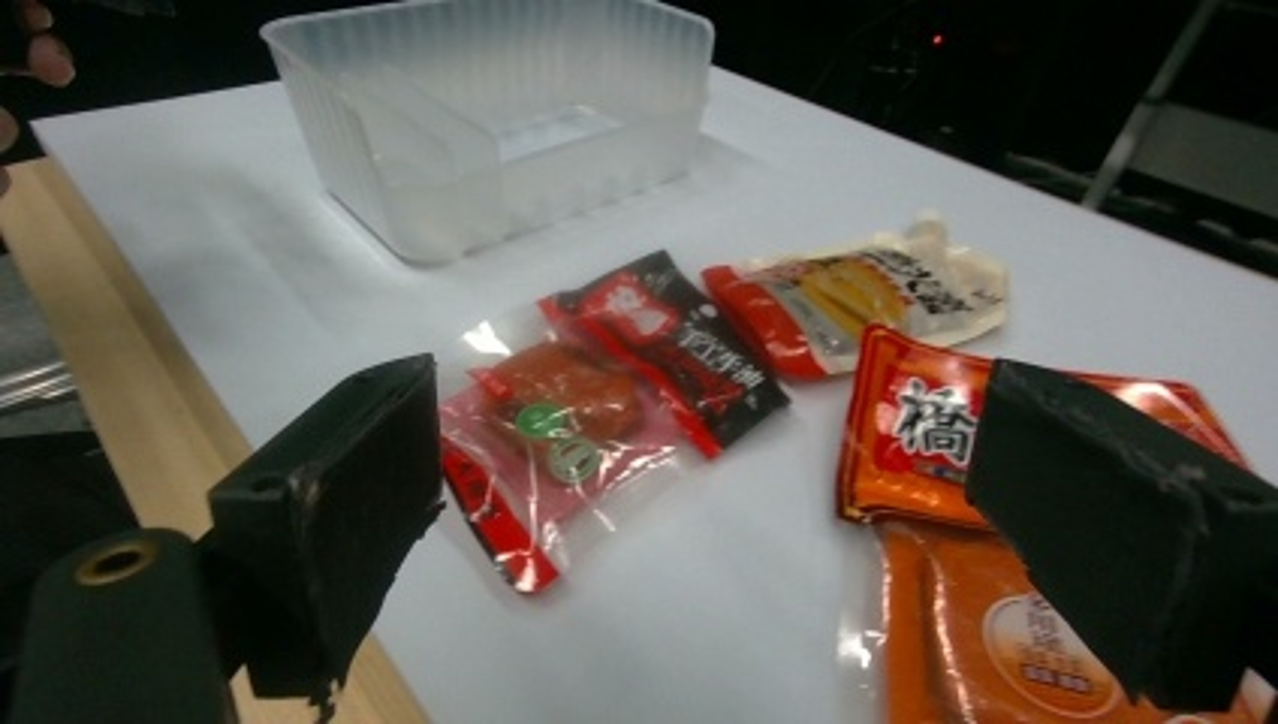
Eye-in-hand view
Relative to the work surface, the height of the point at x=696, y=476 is 0 millimeters.
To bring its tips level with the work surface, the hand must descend 124 millimeters.
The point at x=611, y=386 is 23 millimeters above the work surface.
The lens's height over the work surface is 203 millimeters.
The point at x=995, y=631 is 20 millimeters above the work surface.
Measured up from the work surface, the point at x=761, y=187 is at 0 millimeters.
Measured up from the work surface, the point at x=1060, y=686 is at 22 millimeters.
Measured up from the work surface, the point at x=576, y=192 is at 18 millimeters.
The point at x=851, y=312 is 17 millimeters above the work surface.
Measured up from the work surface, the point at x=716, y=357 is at 16 millimeters.
